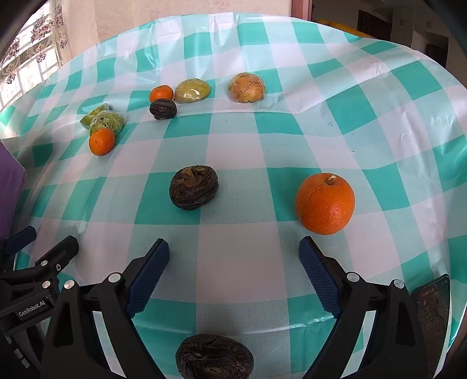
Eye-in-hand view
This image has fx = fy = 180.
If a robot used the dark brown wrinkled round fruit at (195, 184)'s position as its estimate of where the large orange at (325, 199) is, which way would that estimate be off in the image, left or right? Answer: left
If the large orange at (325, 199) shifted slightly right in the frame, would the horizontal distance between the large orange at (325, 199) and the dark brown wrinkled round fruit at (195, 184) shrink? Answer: no
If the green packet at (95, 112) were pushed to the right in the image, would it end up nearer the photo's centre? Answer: yes
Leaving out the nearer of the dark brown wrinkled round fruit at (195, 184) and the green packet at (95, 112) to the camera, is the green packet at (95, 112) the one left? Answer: yes
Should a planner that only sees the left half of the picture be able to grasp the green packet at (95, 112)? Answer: yes
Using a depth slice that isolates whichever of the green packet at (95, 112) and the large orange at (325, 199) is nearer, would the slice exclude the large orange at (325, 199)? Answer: no
